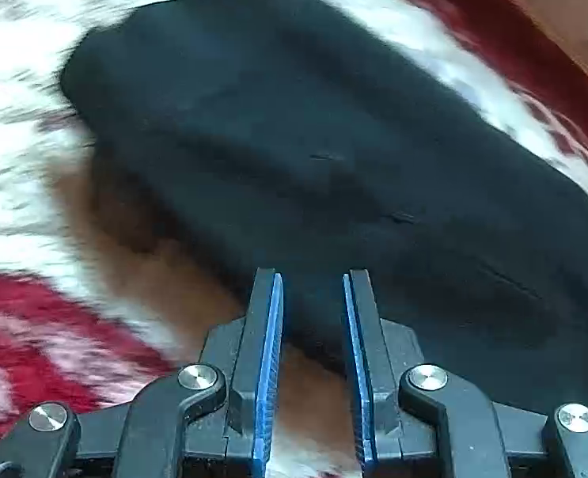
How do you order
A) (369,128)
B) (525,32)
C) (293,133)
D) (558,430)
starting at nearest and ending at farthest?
(558,430)
(293,133)
(369,128)
(525,32)

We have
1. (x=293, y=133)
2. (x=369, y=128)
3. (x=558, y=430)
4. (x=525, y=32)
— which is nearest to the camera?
(x=558, y=430)

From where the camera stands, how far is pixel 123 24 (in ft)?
0.51

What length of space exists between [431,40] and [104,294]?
256 millimetres

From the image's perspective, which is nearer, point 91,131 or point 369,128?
point 91,131

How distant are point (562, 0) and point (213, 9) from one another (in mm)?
342

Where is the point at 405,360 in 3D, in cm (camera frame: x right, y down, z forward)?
(2.1, 2.3, 9.0)

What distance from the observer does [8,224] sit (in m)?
0.15

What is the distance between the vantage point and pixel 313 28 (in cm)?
18.7

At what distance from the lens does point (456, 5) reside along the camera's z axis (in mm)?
359

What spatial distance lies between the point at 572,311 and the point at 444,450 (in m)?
0.17

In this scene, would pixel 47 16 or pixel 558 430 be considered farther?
pixel 47 16

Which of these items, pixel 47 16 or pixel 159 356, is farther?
pixel 47 16

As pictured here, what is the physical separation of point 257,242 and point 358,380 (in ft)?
0.23

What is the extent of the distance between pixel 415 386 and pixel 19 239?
0.435 ft

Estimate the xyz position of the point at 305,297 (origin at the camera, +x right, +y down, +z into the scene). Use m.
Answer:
(0.003, 0.018, 0.144)

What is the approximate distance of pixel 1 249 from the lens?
142mm

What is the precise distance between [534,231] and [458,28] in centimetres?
21.4

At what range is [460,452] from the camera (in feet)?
0.21

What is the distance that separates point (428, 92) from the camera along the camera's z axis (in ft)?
0.66

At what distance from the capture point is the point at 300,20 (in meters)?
0.19

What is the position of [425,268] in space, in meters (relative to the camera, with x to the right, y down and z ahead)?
(0.047, 0.011, 0.172)

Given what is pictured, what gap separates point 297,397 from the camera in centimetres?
16.1
